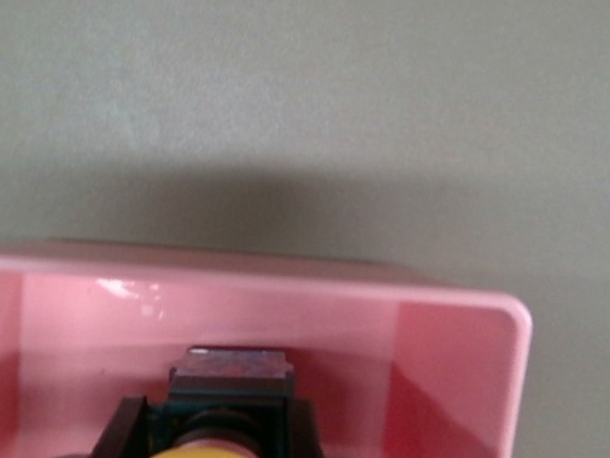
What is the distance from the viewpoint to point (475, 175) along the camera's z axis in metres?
0.202

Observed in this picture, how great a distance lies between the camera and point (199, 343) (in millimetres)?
194

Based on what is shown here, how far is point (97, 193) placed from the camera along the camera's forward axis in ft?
0.605

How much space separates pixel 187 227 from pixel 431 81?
9.5cm

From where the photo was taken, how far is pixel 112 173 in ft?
0.605

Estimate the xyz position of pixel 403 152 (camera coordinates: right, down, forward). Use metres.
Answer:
(0.033, -0.026, 0.197)

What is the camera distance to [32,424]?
18.9cm

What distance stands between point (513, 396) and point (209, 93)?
0.124m

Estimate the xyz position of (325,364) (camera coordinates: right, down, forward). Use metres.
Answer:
(0.007, 0.047, 0.201)

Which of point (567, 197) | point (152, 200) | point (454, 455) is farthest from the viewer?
point (567, 197)

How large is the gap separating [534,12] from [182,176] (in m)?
0.130

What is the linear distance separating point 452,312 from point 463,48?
90mm

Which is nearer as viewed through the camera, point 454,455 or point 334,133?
point 454,455

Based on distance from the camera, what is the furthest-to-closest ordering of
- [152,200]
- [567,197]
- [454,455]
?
[567,197] → [152,200] → [454,455]

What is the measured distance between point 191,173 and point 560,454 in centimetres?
16.8

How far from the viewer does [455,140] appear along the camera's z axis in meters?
0.199

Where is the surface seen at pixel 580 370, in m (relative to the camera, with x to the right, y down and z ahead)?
(0.099, 0.051, 0.217)

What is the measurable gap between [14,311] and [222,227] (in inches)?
2.84

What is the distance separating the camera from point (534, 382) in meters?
0.215

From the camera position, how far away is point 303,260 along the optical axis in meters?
0.192

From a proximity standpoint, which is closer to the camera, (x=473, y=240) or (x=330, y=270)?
(x=330, y=270)

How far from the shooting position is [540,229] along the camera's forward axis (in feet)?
0.681

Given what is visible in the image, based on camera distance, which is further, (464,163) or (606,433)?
(606,433)
